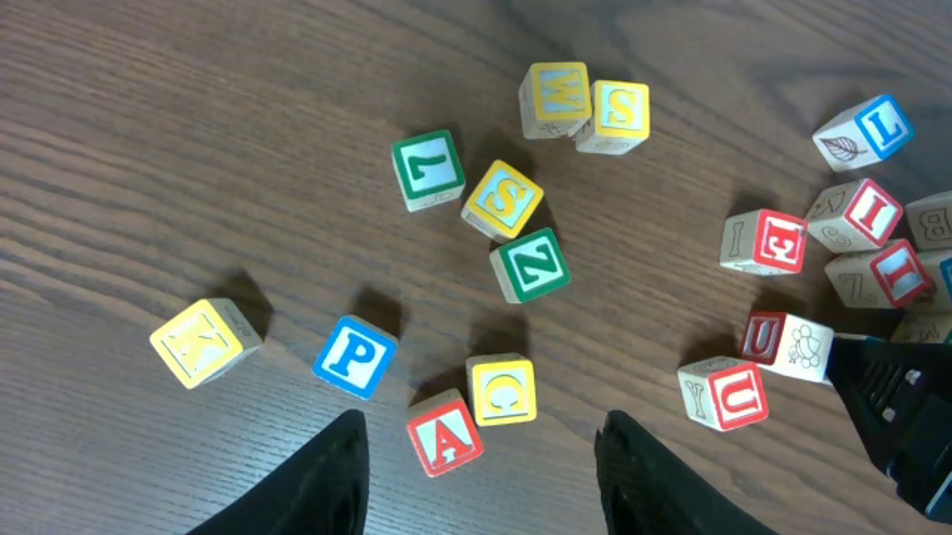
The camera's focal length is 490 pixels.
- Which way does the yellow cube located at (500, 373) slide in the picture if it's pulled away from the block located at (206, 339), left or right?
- right
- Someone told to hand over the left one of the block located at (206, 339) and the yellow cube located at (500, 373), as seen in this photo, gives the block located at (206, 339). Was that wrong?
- no
